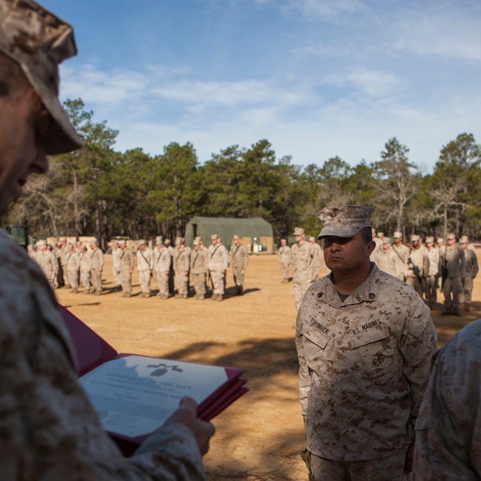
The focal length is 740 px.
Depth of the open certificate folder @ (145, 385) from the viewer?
4 feet
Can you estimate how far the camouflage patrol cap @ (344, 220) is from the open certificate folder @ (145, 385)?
4 feet
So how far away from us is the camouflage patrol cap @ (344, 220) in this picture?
8 feet
